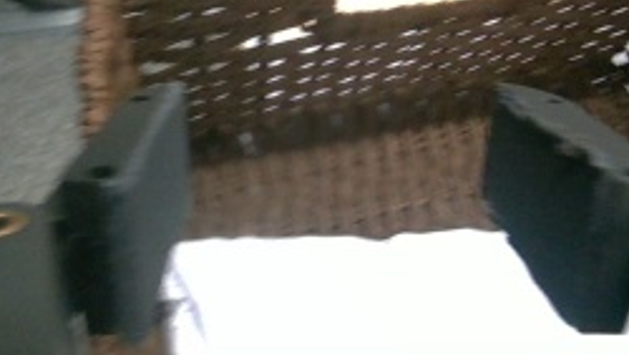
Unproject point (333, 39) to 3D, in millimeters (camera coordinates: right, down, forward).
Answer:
(8, -58, 229)

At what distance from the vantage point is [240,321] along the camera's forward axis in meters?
0.199

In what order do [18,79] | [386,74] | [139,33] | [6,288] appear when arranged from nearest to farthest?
[6,288], [139,33], [386,74], [18,79]

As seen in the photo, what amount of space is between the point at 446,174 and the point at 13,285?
0.746 ft

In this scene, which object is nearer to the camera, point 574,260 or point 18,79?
point 574,260

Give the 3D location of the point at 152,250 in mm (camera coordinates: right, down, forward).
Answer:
(-26, 12, 85)

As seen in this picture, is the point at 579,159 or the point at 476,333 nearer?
the point at 579,159

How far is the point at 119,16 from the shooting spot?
180 mm

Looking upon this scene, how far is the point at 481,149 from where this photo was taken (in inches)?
10.89

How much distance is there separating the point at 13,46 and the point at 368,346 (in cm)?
112.5

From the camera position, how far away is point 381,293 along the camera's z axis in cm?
22.3

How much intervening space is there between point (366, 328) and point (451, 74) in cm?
13.7

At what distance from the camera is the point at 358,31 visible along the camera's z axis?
0.752ft

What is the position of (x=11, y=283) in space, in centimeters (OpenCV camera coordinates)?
(-3.6, 1.3, 6.3)

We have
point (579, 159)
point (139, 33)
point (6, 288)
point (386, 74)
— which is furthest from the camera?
point (386, 74)

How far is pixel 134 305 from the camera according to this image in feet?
0.262

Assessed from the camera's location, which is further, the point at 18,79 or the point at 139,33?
the point at 18,79

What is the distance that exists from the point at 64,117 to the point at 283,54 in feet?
2.997

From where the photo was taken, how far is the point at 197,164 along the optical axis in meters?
0.257

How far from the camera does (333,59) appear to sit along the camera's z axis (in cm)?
24.1

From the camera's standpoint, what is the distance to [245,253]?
0.214 m
